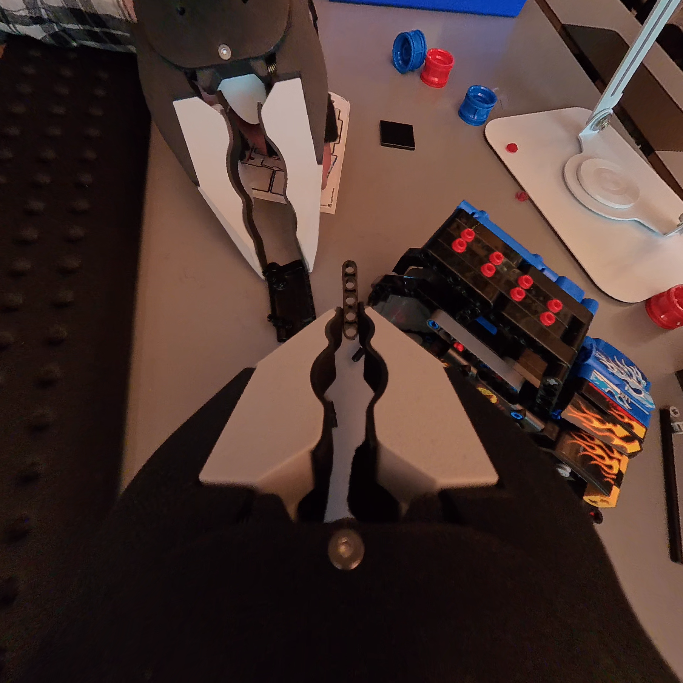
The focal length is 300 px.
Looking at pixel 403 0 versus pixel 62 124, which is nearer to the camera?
pixel 62 124

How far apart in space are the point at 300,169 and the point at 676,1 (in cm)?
31.2

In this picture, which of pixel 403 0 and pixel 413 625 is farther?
pixel 403 0

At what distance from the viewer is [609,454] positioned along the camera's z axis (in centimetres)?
13.9

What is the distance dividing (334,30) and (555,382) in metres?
0.434

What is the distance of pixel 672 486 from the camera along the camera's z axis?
0.188 meters

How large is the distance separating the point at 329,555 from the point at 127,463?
0.161 meters

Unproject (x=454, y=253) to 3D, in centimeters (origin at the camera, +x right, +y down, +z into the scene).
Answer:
(4.9, -3.8, 12.7)

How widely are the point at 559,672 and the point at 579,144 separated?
0.435 metres

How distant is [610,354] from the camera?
0.157 m

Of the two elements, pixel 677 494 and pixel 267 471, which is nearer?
pixel 267 471

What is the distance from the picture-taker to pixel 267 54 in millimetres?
151

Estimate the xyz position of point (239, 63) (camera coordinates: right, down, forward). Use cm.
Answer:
(-5.1, -14.1, 15.4)

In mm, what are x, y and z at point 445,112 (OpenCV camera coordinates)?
(109, -238, 309)

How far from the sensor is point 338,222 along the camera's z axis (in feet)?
0.784

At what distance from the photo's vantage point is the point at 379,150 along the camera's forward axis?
0.276m

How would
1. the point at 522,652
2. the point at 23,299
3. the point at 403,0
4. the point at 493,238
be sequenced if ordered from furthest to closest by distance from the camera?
the point at 403,0, the point at 23,299, the point at 493,238, the point at 522,652

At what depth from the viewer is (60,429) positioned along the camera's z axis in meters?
0.147

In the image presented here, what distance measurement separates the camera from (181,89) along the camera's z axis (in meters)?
0.158

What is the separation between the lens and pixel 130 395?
6.89 inches

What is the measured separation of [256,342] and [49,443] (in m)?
0.106

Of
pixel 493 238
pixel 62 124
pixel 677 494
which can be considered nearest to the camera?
pixel 493 238

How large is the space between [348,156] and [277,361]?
0.793 ft
